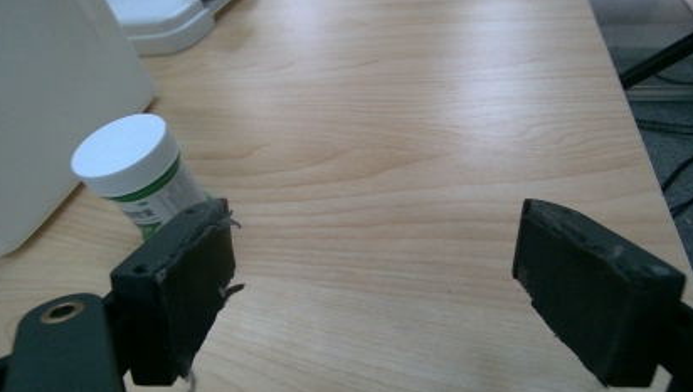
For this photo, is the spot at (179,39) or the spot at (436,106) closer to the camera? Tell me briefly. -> Going with the spot at (436,106).
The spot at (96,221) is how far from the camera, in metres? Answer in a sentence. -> The depth is 0.20 meters.
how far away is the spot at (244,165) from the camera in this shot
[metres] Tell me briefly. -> Roughly 0.21 meters.
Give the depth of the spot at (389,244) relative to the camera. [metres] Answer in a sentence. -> That's 0.16 meters.
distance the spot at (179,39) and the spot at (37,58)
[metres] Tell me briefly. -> Roughly 0.15 meters.
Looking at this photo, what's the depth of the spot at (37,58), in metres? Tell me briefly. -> Close to 0.19 meters.
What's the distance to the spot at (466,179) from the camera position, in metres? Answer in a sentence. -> It's 0.18 meters away.
